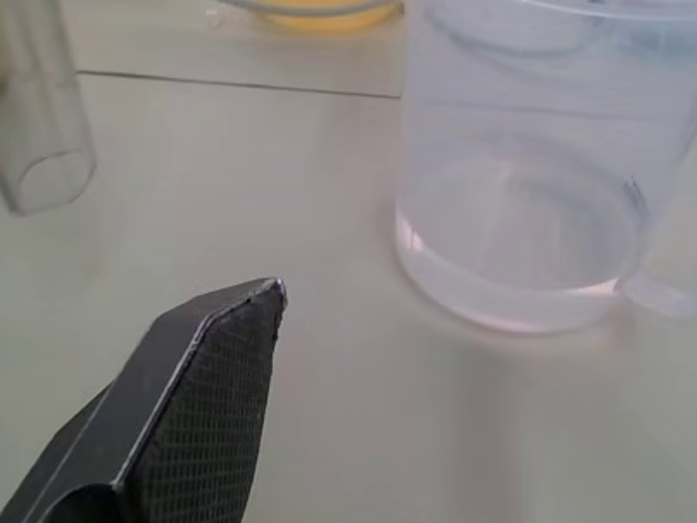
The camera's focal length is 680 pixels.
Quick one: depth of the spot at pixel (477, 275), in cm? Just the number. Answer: 19.9
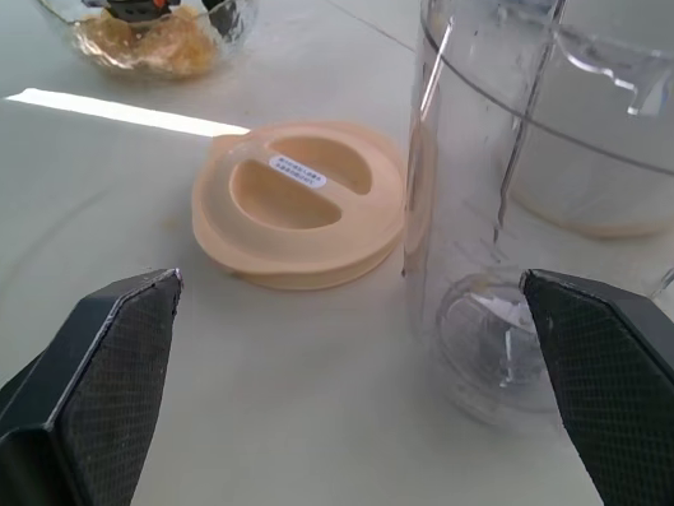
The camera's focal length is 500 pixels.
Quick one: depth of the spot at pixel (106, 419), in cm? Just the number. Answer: 6.4
